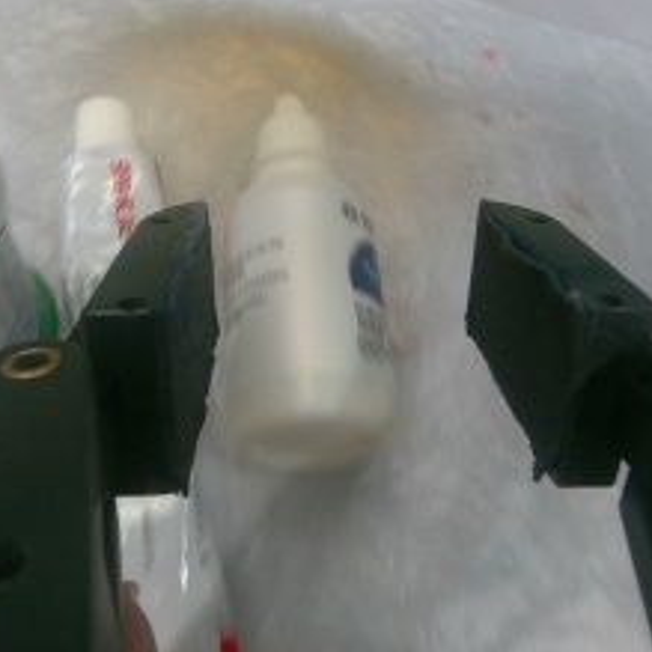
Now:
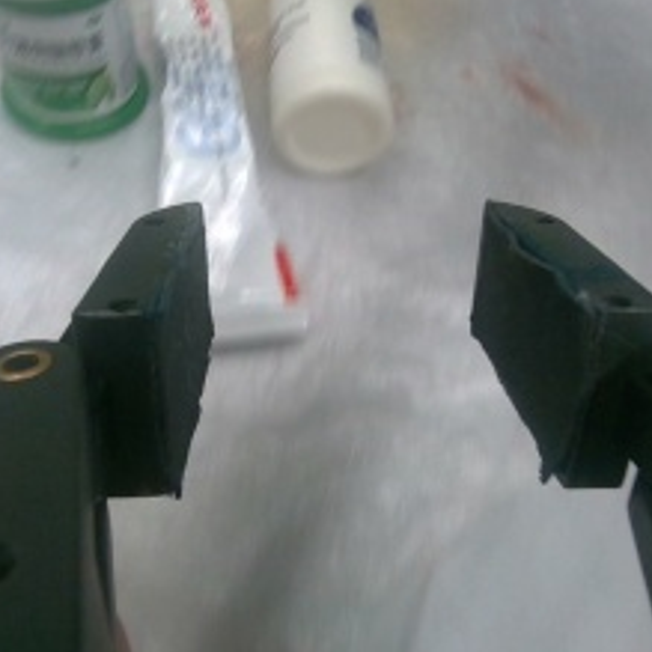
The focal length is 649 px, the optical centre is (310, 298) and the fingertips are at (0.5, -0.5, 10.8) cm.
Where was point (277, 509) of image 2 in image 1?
out of view
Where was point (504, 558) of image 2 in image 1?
out of view
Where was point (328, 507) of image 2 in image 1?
out of view
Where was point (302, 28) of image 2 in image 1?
[277, 288]
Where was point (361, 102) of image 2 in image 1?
[358, 418]
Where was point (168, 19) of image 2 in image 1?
[79, 232]
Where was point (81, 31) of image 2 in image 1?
out of view
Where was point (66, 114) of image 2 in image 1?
out of view
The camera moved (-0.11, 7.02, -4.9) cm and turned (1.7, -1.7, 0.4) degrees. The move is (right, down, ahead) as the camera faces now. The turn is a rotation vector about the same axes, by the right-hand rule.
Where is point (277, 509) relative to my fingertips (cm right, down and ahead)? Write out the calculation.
In image 1: out of view, so can't triangulate
Estimated depth ≈ 12.8 cm
Right of the camera = (x − centre x) × depth / focal length = (277 − 310) × 12.8 / 649 = -0.7 cm
Down from the camera = (y − centre y) × depth / focal length = (509 − 298) × 12.8 / 649 = 4.2 cm
Offset = (right, down, depth) − fingertips = (-0.7, 4.2, 12.8) − (0.5, -0.5, 10.8) = (-1.2, 4.7, 2.0) cm
Between the fingers? no
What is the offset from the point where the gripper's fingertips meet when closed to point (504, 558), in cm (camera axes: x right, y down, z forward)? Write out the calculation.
In image 1: out of view, so can't triangulate
Estimated depth ≈ 12.9 cm
Right of the camera = (x − centre x) × depth / focal length = (504 − 310) × 12.9 / 649 = 3.9 cm
Down from the camera = (y − centre y) × depth / focal length = (558 − 298) × 12.9 / 649 = 5.2 cm
Offset = (right, down, depth) − fingertips = (3.9, 5.2, 12.9) − (0.5, -0.5, 10.8) = (3.4, 5.7, 2.1) cm
Between the fingers? no
